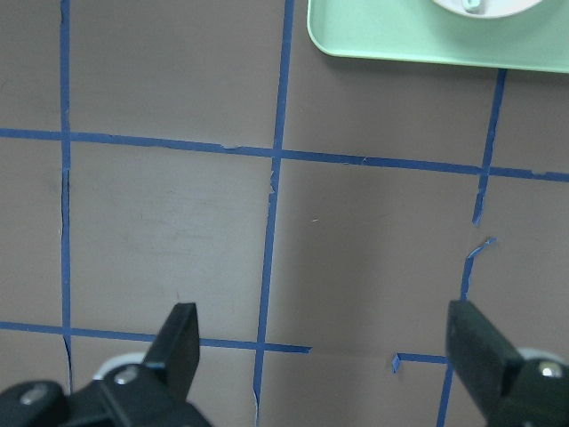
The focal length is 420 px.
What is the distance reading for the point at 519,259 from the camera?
495 millimetres

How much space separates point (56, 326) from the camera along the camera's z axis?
0.51 metres

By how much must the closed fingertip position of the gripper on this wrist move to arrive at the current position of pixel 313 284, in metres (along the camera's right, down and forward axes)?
(0.015, 0.049, 0.342)

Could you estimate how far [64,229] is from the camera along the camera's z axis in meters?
0.49

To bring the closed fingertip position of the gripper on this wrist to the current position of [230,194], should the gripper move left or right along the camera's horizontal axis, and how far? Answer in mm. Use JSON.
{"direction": "left", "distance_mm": 82}

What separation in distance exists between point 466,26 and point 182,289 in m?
0.44

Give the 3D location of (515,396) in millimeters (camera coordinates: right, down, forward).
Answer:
(48, 40, 89)

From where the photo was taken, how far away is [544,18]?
444 mm

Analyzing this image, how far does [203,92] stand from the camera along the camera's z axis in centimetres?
46.1

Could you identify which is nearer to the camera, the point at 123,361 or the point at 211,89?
the point at 211,89

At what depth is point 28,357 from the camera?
51.9cm

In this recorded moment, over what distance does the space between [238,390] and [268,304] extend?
12.2cm

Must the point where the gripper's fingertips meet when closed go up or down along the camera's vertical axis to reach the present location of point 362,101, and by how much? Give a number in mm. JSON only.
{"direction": "up", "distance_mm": 161}

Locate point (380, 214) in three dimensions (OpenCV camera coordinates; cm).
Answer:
(10.3, 0.4, 48.5)

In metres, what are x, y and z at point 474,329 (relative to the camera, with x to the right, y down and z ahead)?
(0.054, 0.035, 0.122)

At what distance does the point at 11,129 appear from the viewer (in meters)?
0.47

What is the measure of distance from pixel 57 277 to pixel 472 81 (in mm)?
532

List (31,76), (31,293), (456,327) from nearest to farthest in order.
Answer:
(456,327), (31,76), (31,293)

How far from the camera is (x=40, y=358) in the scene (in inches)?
20.46

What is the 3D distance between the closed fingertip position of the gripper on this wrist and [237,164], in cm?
33.7

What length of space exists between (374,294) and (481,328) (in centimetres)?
39.0

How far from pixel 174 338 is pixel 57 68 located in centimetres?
44.9

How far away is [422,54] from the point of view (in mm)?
451

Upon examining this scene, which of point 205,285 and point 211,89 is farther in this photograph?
point 205,285

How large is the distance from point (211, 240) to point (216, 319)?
100 mm

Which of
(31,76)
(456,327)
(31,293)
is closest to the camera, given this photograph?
(456,327)
